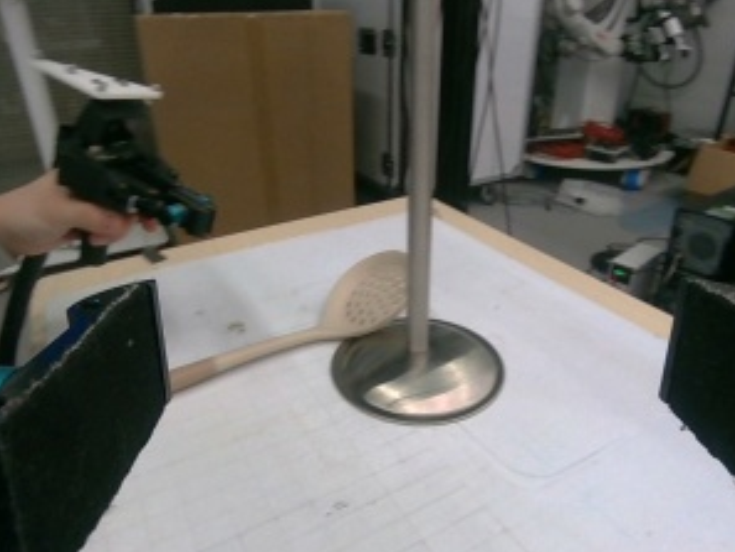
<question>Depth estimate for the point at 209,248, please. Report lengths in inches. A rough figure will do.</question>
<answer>It's roughly 27 inches from the lens.</answer>
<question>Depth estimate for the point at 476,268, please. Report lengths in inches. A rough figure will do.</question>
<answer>It's roughly 25 inches from the lens.</answer>
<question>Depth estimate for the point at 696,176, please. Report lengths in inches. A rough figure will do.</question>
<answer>It's roughly 113 inches from the lens.</answer>
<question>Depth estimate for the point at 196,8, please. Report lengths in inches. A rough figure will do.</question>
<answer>It's roughly 77 inches from the lens.</answer>
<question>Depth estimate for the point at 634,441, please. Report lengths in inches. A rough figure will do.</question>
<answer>It's roughly 15 inches from the lens.</answer>
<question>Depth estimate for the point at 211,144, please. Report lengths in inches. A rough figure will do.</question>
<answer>It's roughly 74 inches from the lens.</answer>
